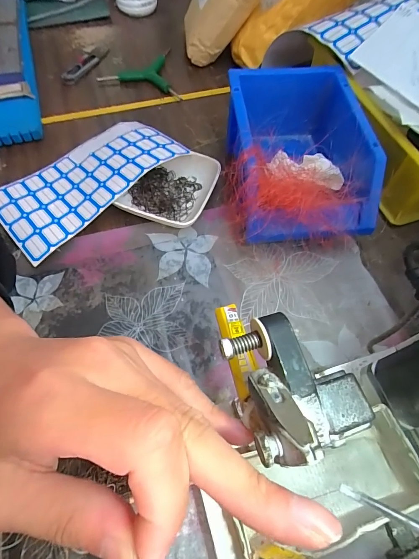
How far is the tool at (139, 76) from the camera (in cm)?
43.0
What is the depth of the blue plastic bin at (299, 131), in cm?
32.3
